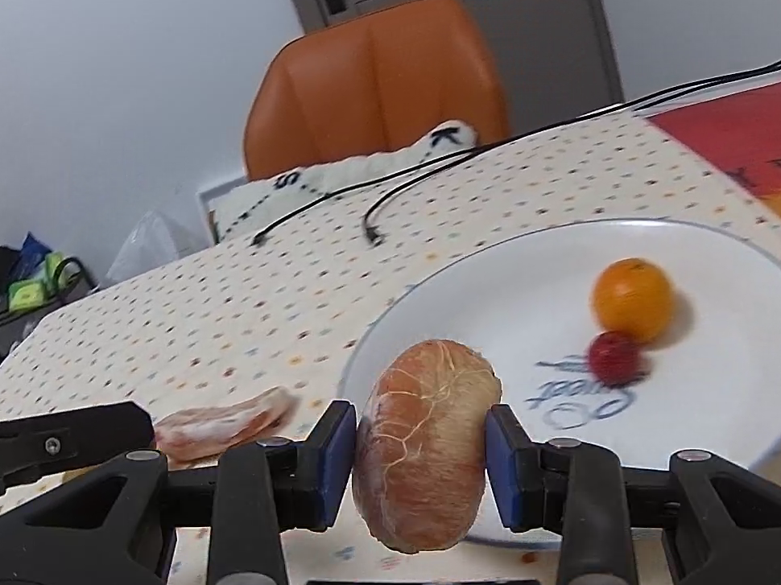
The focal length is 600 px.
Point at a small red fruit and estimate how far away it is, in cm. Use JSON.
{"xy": [617, 356], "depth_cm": 25.0}
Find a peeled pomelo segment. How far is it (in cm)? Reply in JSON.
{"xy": [425, 457], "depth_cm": 11.6}
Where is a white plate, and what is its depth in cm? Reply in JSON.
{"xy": [754, 409], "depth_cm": 19.7}
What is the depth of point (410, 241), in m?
0.469
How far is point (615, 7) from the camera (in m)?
1.574
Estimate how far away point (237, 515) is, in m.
0.072
